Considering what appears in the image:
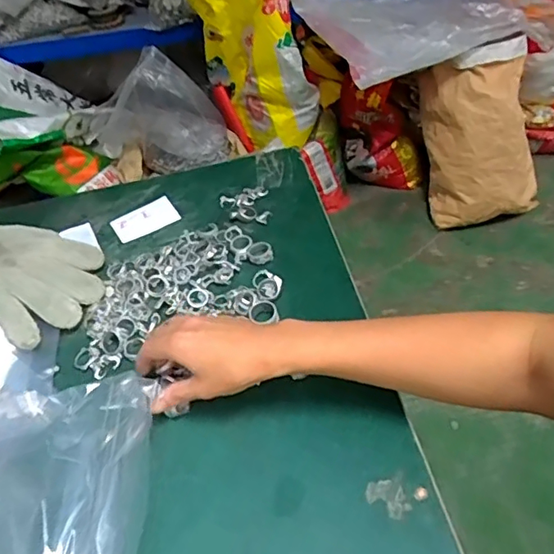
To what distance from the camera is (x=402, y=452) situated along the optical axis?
17.39 inches

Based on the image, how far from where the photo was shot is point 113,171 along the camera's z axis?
1.545m

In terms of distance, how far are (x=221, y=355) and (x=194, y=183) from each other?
34.2 cm

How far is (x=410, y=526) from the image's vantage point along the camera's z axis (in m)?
0.410

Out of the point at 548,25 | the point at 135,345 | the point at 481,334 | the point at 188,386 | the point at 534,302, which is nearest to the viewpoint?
the point at 481,334

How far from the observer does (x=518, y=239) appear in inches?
60.06

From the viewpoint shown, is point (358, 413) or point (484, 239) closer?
point (358, 413)

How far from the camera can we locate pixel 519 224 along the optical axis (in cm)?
155.5

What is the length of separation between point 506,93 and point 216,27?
819 millimetres

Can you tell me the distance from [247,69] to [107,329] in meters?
1.087

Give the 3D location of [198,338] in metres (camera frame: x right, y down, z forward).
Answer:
(-0.060, 0.044, 0.441)

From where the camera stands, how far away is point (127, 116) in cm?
151.6

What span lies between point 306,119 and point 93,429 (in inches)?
49.52

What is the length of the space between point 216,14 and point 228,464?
121.4 centimetres

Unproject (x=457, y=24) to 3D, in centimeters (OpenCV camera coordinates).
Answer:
(51.4, -71.6, 138.9)

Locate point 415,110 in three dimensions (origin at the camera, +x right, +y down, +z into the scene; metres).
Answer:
(0.456, -0.549, 1.641)

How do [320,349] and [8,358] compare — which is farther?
[8,358]

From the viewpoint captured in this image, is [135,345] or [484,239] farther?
[484,239]

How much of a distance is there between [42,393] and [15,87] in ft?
4.183

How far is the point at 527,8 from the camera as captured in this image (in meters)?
1.522

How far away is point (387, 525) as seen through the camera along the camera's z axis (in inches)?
16.18

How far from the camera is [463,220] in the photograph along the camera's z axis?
1.559 metres

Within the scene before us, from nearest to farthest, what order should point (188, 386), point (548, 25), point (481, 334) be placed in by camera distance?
point (481, 334), point (188, 386), point (548, 25)
